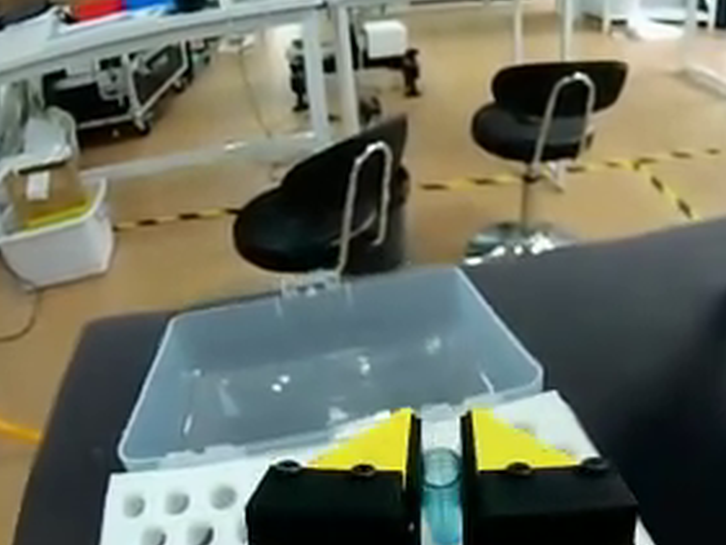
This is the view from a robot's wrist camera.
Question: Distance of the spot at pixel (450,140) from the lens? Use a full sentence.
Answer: In this image, the depth of the spot at pixel (450,140) is roughly 2.34 metres.

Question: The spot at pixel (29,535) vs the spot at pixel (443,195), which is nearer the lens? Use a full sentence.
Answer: From the camera's viewpoint, the closer of the spot at pixel (29,535) and the spot at pixel (443,195) is the spot at pixel (29,535).

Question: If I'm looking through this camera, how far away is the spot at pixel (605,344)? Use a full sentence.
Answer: The estimated depth of the spot at pixel (605,344) from the camera is 0.24 metres.

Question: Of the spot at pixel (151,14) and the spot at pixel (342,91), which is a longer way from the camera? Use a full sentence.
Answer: Between the spot at pixel (151,14) and the spot at pixel (342,91), the greater distance from the camera belongs to the spot at pixel (342,91).

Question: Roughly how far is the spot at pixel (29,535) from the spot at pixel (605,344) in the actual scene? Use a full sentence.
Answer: The spot at pixel (29,535) and the spot at pixel (605,344) sit about 0.28 metres from each other.

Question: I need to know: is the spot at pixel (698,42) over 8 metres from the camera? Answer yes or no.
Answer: no

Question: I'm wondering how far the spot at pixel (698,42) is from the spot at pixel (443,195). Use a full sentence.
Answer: The segment joining the spot at pixel (443,195) and the spot at pixel (698,42) has a length of 3.09 metres.

